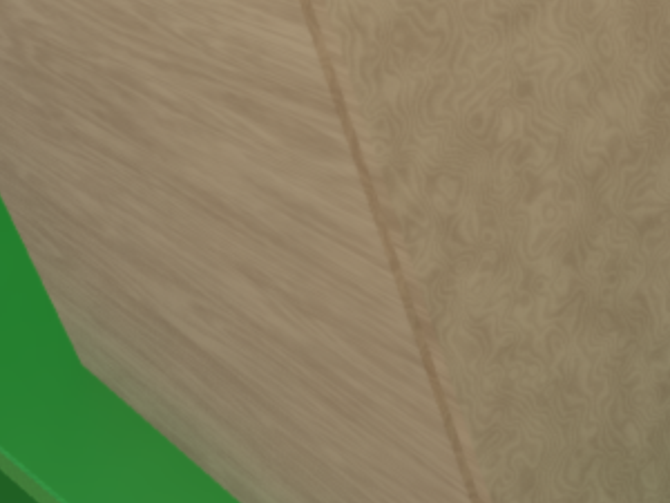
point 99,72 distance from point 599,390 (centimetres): 23.7
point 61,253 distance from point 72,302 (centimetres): 5.2
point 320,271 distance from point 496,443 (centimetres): 8.3
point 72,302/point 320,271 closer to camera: point 320,271
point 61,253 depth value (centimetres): 83.3
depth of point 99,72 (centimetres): 60.1
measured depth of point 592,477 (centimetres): 53.0
